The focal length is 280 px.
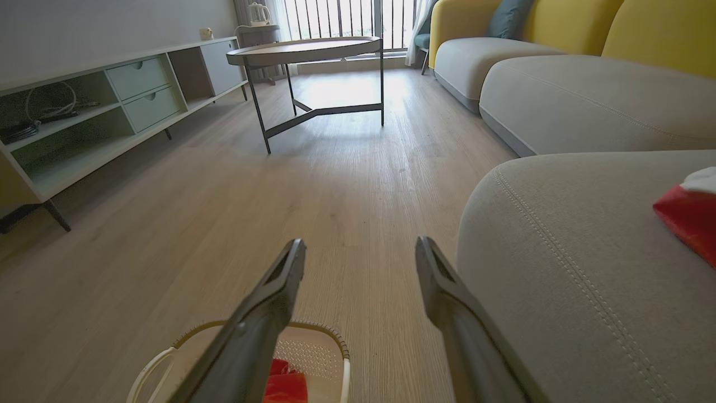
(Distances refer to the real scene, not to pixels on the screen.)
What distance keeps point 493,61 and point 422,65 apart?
1.651 meters

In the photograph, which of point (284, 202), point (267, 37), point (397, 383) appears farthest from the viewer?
point (267, 37)

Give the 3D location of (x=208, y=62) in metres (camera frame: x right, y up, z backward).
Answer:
(-1.011, 0.937, -1.861)

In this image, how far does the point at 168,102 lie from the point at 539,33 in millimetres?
2348

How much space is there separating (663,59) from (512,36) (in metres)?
1.231

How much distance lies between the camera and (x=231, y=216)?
1.009 metres

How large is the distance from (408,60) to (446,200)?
110.46 inches

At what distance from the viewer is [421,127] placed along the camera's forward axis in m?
1.575

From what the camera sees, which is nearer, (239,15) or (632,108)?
(632,108)

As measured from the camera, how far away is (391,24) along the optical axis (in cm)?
327.4

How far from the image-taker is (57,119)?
1090mm

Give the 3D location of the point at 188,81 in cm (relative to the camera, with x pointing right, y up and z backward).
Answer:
(-116.4, 81.5, -188.5)

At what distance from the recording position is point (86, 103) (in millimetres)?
1202

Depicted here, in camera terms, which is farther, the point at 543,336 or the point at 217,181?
the point at 217,181

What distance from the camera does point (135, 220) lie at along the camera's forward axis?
1.044 meters

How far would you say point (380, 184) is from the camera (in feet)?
3.598

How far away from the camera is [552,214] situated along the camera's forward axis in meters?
0.329

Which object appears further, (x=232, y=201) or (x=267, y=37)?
(x=267, y=37)

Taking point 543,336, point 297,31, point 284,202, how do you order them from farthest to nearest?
point 297,31 > point 284,202 > point 543,336

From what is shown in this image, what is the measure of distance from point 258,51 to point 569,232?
56.33 inches

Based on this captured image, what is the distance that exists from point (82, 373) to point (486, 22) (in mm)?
3073

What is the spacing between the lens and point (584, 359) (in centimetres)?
22.7

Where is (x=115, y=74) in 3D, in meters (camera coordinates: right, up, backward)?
(-1.095, 0.567, -1.210)
